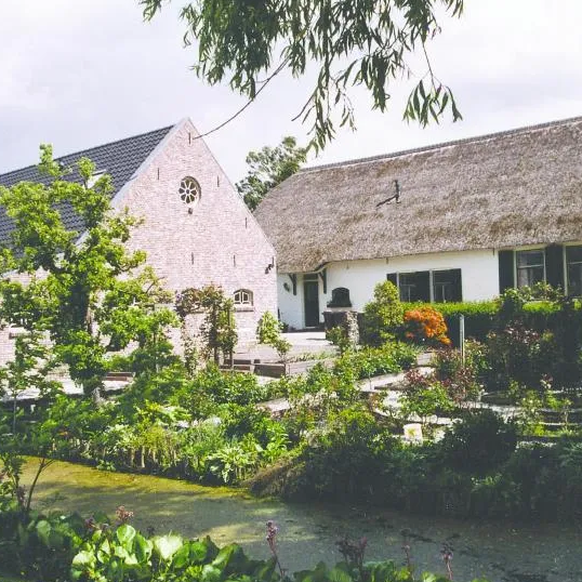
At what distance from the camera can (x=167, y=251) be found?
19.6 meters

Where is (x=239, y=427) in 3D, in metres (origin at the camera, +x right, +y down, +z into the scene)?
(-0.65, 1.74, 9.30)

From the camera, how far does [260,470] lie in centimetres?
831

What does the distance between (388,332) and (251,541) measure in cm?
1303

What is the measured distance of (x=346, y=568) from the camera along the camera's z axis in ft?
13.3

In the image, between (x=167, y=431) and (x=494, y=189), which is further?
(x=494, y=189)

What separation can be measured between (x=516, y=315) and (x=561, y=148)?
34.3ft

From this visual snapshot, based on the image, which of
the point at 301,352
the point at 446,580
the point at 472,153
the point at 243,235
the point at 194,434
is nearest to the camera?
the point at 446,580

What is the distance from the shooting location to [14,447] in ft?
18.9

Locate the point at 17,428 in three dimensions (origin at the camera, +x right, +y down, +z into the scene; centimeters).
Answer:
(-235, 119, 631)

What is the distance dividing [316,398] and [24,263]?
14.9ft

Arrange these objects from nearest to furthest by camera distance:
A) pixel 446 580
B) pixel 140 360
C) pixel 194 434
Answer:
1. pixel 446 580
2. pixel 140 360
3. pixel 194 434

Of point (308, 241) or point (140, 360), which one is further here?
point (308, 241)

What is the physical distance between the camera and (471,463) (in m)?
7.38

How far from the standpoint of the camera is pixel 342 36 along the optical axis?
517 centimetres

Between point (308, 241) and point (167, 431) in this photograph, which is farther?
point (308, 241)

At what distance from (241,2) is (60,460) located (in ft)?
22.4

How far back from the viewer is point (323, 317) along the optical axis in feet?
85.2

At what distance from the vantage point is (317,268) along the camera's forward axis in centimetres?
2592

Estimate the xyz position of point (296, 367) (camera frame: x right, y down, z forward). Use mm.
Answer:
(124, 1587, 15229)

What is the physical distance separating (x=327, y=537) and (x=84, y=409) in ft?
7.84

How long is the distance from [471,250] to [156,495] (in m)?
16.3

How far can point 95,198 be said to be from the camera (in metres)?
10.2
